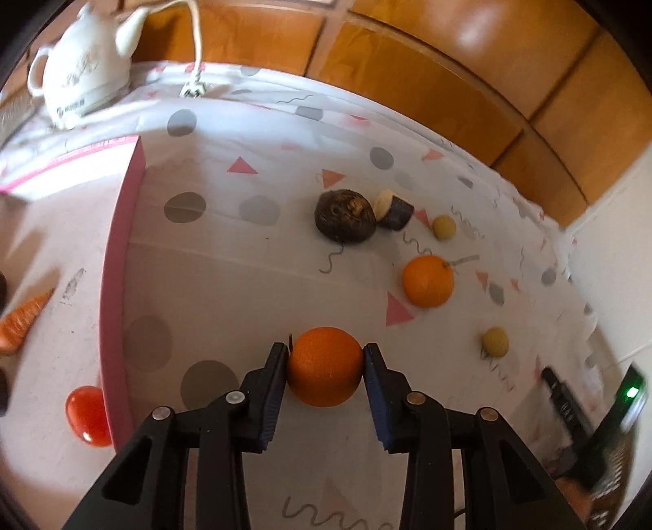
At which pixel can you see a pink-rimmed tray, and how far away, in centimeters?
(119,260), 10.5 centimeters

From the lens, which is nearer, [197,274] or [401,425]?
[401,425]

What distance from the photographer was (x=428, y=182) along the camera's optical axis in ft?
0.892

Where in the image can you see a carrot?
(21, 322)

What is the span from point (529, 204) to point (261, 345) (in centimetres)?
57.1

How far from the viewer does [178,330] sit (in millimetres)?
113

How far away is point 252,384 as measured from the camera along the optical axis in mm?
85

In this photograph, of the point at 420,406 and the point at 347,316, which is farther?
the point at 347,316

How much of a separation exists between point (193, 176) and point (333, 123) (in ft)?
0.522

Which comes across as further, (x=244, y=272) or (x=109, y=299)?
(x=244, y=272)

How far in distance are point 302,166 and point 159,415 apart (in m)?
0.214

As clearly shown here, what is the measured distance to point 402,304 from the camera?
0.173 metres

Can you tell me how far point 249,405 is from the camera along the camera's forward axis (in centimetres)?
7.3

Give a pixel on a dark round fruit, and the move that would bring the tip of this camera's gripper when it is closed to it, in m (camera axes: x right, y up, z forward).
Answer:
(344,216), offset (0.014, 0.080, 0.034)

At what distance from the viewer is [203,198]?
15.6cm

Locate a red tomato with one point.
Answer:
[88, 416]

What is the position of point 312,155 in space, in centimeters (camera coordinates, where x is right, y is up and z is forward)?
(-1.1, 12.5, 22.4)

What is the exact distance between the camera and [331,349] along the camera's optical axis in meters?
0.103

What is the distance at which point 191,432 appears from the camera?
0.061 meters

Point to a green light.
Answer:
[632, 393]

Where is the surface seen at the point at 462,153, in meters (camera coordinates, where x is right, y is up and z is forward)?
(0.247, 0.232, 0.353)

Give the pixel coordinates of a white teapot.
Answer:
(86, 68)

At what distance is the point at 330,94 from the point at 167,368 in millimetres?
376
